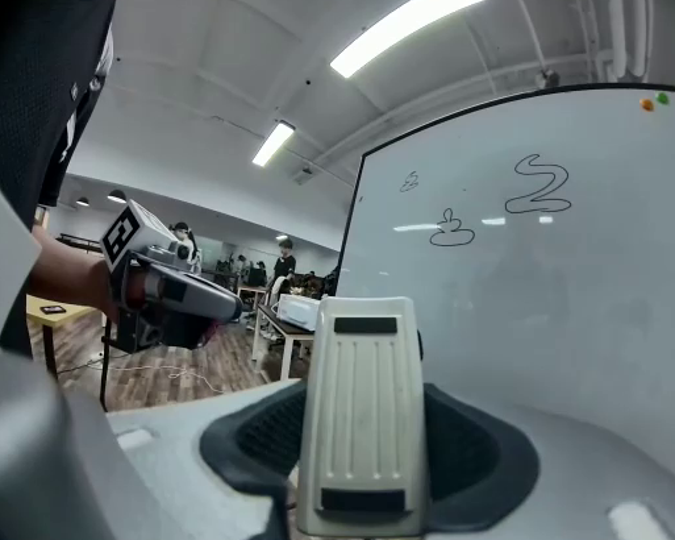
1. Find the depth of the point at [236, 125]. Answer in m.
2.838 metres.
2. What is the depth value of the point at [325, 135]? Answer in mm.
3241 millimetres.
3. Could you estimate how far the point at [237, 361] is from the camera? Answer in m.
2.435 metres.
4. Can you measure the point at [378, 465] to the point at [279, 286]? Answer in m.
3.192 metres.
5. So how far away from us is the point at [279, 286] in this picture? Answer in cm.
310.7 centimetres.
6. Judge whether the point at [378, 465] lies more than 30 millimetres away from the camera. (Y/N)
Y.
